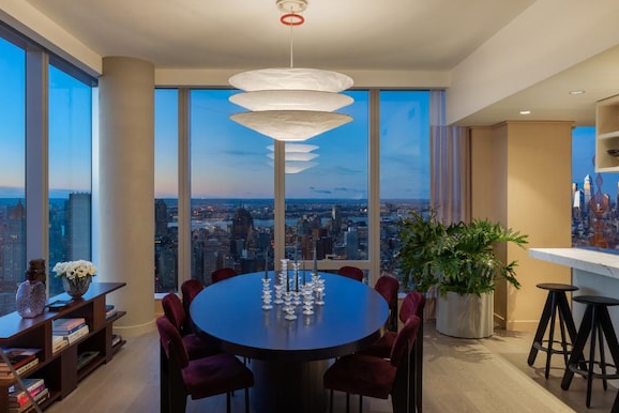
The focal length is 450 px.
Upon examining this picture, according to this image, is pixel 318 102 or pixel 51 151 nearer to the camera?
pixel 318 102

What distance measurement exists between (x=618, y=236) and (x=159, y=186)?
583 centimetres

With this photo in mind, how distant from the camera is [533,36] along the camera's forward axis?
3.56 metres

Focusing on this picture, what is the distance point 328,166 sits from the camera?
5.75 meters

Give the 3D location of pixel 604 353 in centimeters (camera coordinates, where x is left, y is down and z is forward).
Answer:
(-239, 119, 365)

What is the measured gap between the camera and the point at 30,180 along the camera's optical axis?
3925 mm

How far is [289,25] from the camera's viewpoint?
3.85 meters

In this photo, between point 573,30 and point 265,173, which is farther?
point 265,173

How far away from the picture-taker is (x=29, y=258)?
3.88 metres

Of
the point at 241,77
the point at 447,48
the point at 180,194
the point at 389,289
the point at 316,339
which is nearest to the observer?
the point at 316,339

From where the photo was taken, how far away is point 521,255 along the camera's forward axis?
518cm

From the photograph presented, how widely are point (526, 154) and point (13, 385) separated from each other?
5.32 m

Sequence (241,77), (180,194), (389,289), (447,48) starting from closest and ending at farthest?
1. (241,77)
2. (389,289)
3. (447,48)
4. (180,194)

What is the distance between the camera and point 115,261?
15.9 feet

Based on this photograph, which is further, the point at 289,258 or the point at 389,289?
the point at 289,258

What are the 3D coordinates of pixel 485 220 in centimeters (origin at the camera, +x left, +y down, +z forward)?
(-213, 18, 543)

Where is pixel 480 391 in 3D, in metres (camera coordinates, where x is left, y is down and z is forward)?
(-1.37, 1.48, 3.60)

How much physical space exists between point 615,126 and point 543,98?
0.73 meters

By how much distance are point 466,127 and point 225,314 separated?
4.07 metres

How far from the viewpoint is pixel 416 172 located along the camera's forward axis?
5.76 metres

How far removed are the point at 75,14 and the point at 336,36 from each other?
7.45ft

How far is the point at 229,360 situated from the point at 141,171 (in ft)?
9.46

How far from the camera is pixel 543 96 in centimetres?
397
